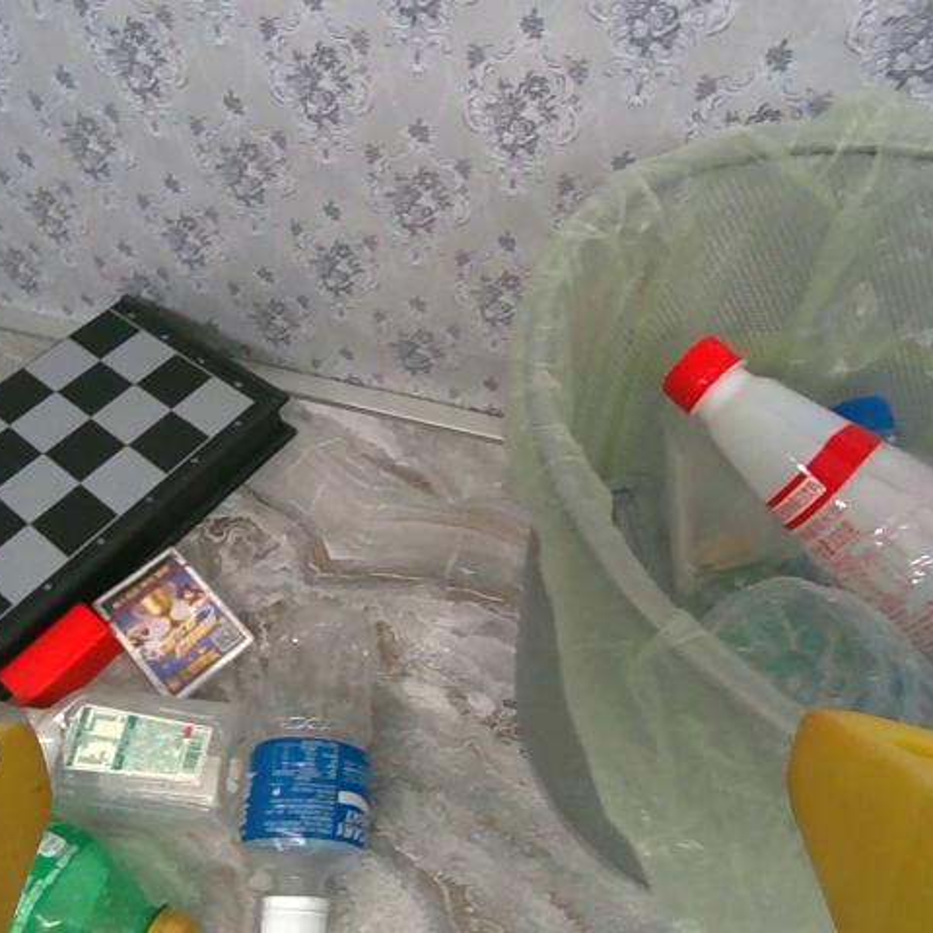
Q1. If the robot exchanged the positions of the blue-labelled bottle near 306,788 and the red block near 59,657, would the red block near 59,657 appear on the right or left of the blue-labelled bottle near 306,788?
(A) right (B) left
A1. (A) right

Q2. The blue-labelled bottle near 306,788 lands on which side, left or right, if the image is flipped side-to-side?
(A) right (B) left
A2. (A) right

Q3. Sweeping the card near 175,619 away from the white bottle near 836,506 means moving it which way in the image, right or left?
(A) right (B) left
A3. (B) left

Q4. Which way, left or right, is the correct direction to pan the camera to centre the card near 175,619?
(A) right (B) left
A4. (B) left

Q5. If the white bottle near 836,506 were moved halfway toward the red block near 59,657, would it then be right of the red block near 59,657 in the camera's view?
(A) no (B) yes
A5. (B) yes

